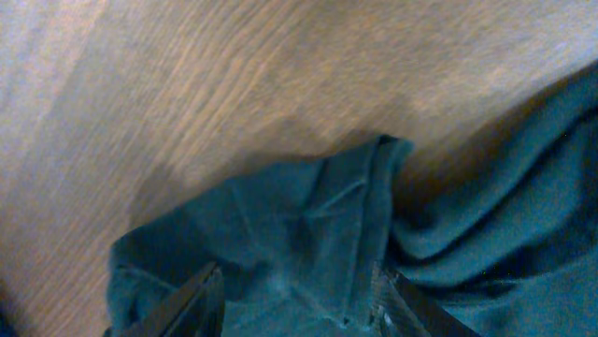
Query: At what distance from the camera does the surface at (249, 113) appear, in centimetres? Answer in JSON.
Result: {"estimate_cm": 16.4}
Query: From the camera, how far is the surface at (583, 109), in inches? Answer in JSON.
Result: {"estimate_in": 4.6}
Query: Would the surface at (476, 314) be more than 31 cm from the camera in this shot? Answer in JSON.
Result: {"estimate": false}
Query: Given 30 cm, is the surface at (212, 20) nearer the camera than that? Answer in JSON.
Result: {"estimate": true}
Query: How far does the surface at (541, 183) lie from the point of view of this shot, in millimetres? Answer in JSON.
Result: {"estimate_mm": 115}
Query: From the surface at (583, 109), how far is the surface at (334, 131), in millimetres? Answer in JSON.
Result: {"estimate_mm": 99}
